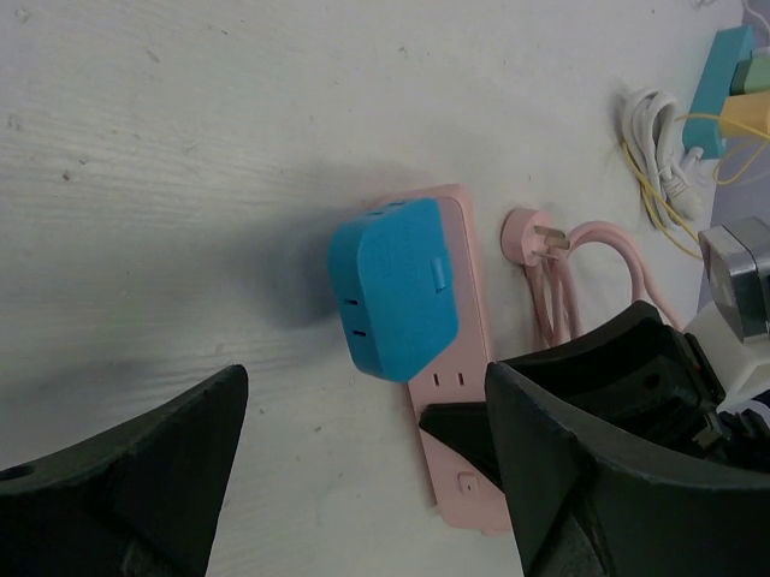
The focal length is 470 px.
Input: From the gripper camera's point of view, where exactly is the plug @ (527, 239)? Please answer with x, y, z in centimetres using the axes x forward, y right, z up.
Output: (29.5, 8.5, 3.3)
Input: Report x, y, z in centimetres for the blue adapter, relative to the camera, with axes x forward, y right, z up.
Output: (16.8, -0.1, 1.0)
